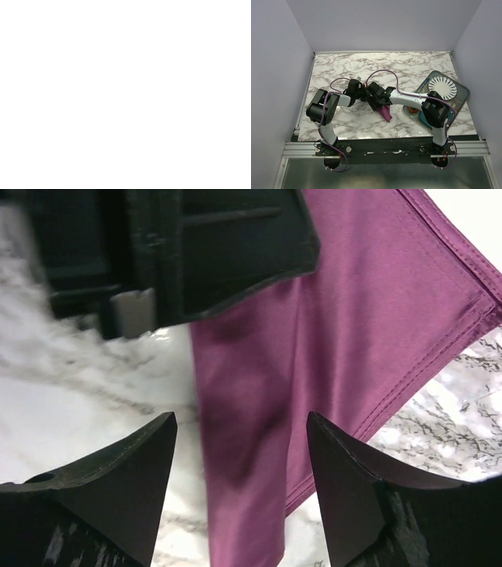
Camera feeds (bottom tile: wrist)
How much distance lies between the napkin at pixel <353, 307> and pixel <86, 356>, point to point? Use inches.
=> Roughly 5.5 in in a straight line.
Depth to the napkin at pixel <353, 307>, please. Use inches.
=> I'd estimate 6.1 in.
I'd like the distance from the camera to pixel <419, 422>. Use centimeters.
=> The camera is 18.4 cm from pixel <419, 422>.
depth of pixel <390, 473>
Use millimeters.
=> Roughly 75 mm from the viewpoint.
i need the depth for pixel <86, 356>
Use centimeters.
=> 15.8 cm.
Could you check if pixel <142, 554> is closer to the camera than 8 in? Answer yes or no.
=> Yes.
